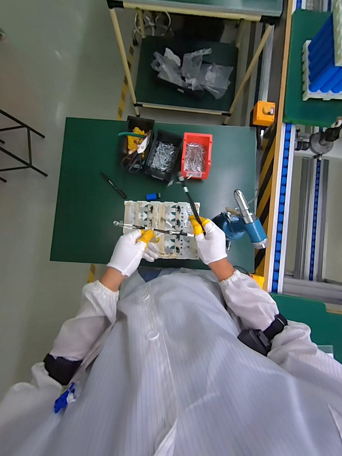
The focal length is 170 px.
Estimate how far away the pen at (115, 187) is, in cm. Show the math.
Edge pixels: (100, 172), (126, 198)
True span across the line of sight ≈ 14.9 cm
Apparent span = √((126 - 100)² + (198 - 172)²) = 37 px
Depth = focal length · true span / apparent span = 170 · 14.9 / 37 = 68.5 cm
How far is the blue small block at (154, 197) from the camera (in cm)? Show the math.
Edge pixels: (145, 197), (160, 196)
True span across the line of sight ≈ 6.0 cm
Apparent span = √((160 - 145)² + (197 - 196)²) = 15 px
Depth = focal length · true span / apparent span = 170 · 6.0 / 15 = 68.0 cm
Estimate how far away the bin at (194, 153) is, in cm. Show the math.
Edge pixels: (198, 133), (194, 179)
True span across the line of sight ≈ 17.8 cm
Apparent span = √((198 - 194)² + (179 - 133)²) = 46 px
Depth = focal length · true span / apparent span = 170 · 17.8 / 46 = 65.8 cm
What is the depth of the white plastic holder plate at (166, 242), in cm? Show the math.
Edge pixels: (124, 222), (190, 222)
True span across the line of sight ≈ 20.5 cm
Apparent span = 190 - 124 = 66 px
Depth = focal length · true span / apparent span = 170 · 20.5 / 66 = 52.8 cm
